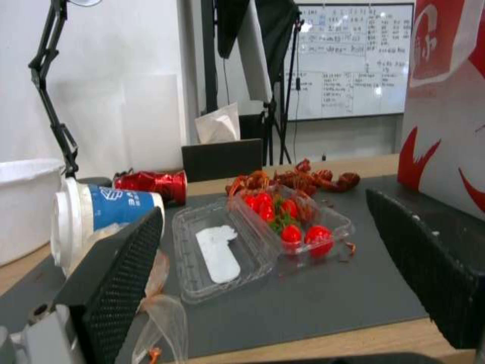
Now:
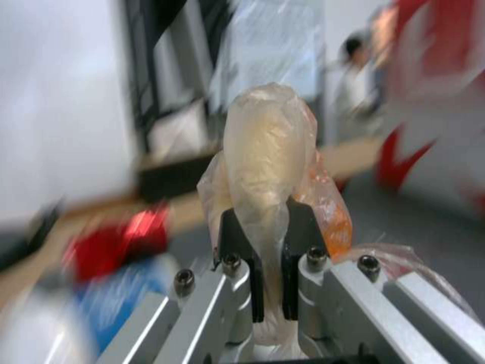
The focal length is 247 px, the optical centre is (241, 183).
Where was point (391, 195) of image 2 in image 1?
[403, 193]
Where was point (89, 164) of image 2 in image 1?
[152, 145]
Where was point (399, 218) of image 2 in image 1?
hidden
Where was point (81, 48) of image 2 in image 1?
[155, 60]
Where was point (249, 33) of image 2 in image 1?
[325, 51]
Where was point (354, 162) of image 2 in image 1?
[389, 168]
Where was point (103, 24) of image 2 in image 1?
[170, 42]
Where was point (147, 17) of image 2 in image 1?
[208, 37]
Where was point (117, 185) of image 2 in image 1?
[171, 164]
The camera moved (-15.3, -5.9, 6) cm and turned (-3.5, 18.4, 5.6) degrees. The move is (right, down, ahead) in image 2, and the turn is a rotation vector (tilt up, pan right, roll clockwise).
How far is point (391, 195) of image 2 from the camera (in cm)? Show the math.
Match in image 1: (403, 193)
Lens distortion: small
Corrected for the turn = (403, 193) rotated by (3.5, -18.4, -5.6) degrees = (306, 167)
Shift in x = 306 − 391 = -85 px
Pixels from centre = 306 − 241 = 65 px
Depth = (focal length × move right − pixels from centre × move ahead) ÷ shift = (247 × (-15.3) − 65 × 6) ÷ (-85) = (-3779.1 − 390) ÷ (-85) = -4169.1 ÷ (-85) = 49.0 cm
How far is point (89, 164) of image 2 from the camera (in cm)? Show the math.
Match in image 1: (152, 145)
Lens distortion: small, but non-square pixels can throw off triangulation
Depth ≈ 54.4 cm
